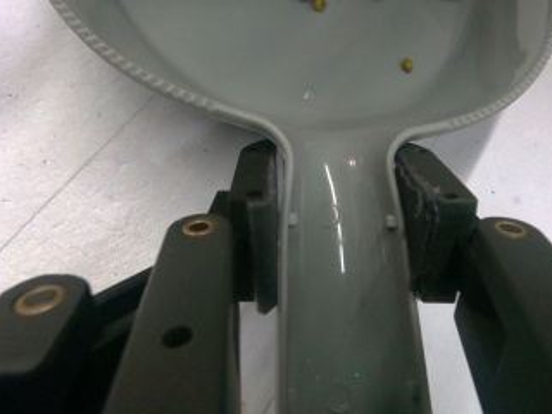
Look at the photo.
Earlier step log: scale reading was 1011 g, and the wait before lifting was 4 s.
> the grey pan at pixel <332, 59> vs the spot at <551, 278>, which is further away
the grey pan at pixel <332, 59>
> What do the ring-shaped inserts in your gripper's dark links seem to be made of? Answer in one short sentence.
They seem to be made of a brass-coloured metal.
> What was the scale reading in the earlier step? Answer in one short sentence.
The scale reading was 1011 g.
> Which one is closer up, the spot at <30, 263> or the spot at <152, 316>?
the spot at <152, 316>
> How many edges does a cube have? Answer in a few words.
Twelve edges.
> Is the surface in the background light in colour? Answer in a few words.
Yes, it is whitish.
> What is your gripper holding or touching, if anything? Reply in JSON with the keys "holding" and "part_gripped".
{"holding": "grey scoop-like utensil", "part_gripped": "handle"}
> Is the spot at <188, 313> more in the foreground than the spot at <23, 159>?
yes
